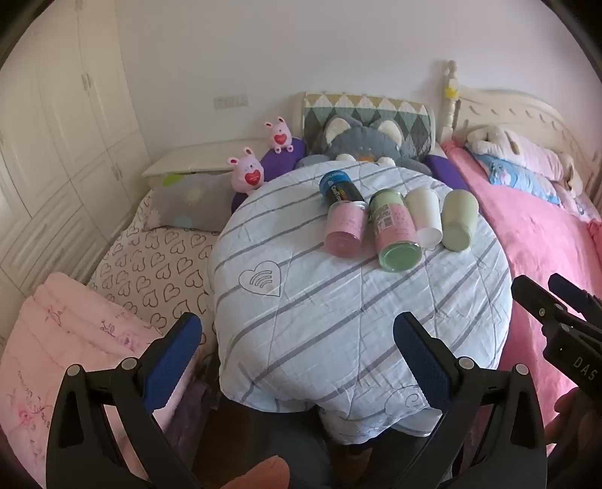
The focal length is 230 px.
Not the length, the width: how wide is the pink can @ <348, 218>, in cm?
Roughly 5.8 centimetres.
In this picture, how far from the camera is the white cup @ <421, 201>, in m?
Roughly 0.350 metres.
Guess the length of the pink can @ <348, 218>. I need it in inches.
Roughly 3.5 inches.
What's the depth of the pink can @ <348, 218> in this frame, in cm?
Roughly 33.8 centimetres.
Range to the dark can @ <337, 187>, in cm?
Roughly 39.3 centimetres.
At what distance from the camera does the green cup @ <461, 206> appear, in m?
Roughly 0.332 metres.
